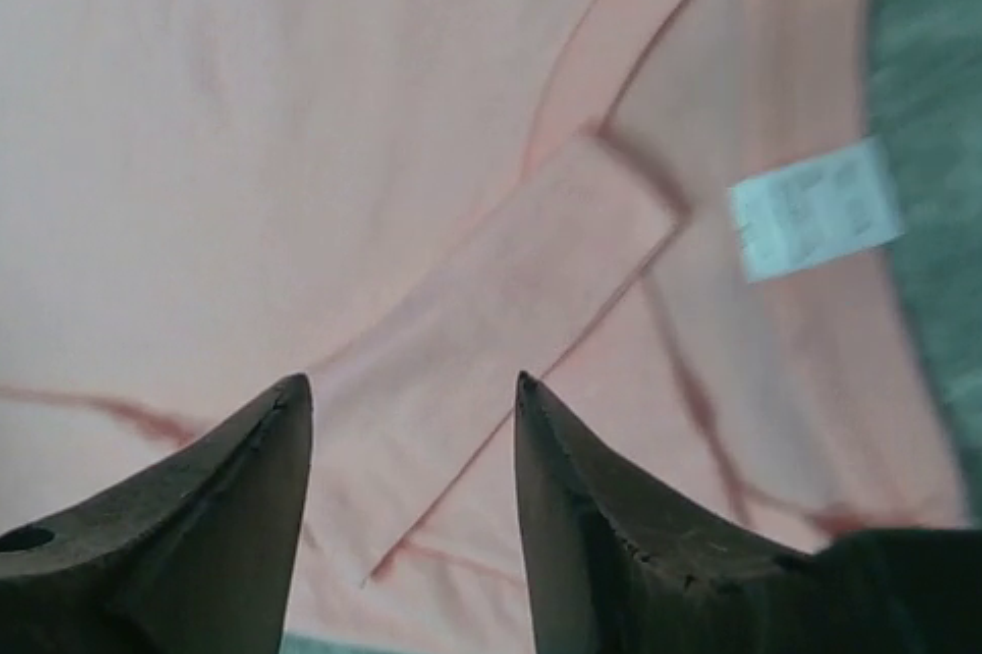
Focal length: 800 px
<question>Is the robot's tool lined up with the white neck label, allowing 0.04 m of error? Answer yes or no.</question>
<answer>no</answer>
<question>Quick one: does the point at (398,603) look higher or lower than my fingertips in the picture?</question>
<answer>lower</answer>
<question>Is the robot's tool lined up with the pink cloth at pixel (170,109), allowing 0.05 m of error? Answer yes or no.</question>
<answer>no</answer>
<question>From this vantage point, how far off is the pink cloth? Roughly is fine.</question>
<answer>0.31 m</answer>
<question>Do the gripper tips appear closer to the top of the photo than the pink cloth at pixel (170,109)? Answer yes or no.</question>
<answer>no</answer>
